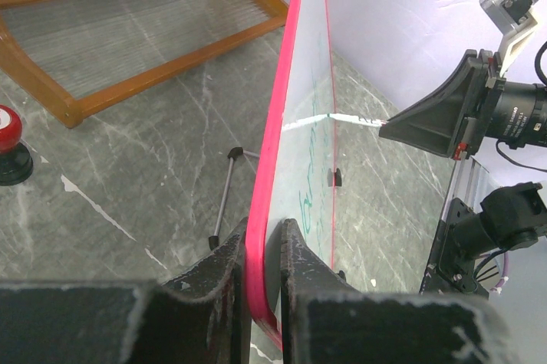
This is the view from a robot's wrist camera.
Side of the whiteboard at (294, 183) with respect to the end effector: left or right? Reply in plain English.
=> With respect to the fingers, the whiteboard at (294, 183) is located on the right.
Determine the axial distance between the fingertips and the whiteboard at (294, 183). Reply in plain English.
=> The fingertips would come level with the whiteboard at (294, 183) after a forward move of 2.3 cm.
